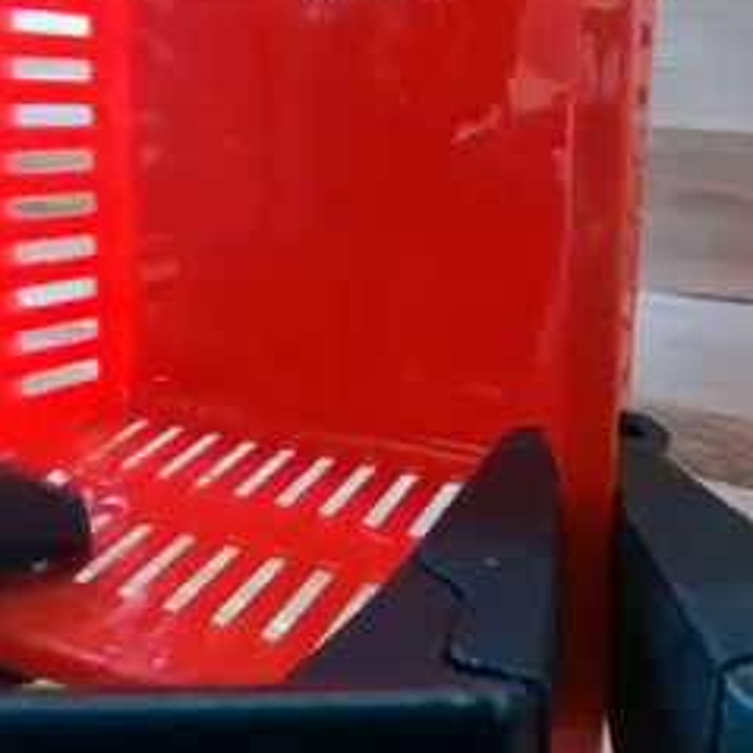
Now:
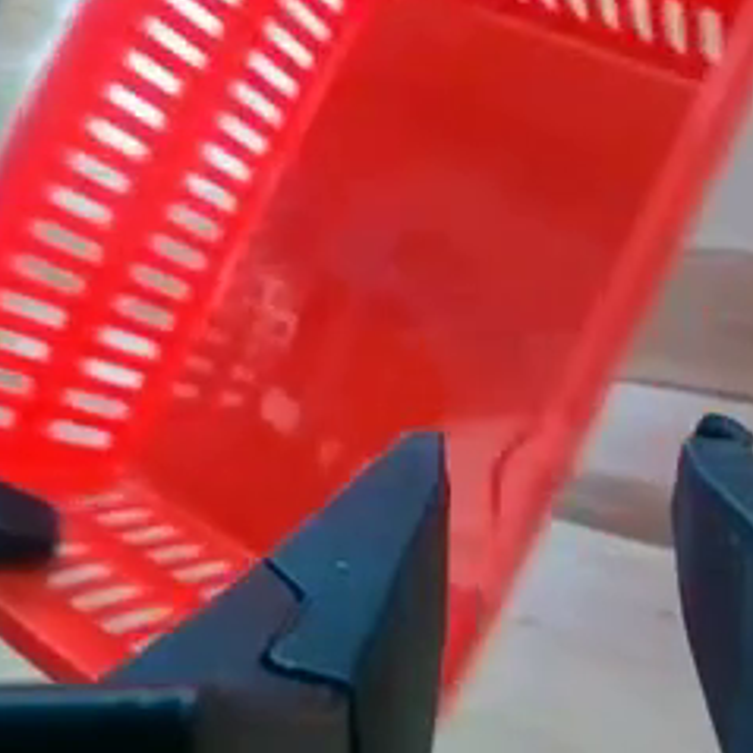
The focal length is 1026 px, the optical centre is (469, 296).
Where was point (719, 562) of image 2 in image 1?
on the gripper
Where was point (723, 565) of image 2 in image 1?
on the gripper
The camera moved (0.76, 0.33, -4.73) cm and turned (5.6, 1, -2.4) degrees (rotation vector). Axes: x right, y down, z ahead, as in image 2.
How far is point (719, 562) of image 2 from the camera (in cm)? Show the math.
Same point in image 1: it moves with the camera, so can't triangulate
Depth ≈ 8.9 cm
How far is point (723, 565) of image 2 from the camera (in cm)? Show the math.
Same point in image 1: it moves with the camera, so can't triangulate
Depth ≈ 8.8 cm
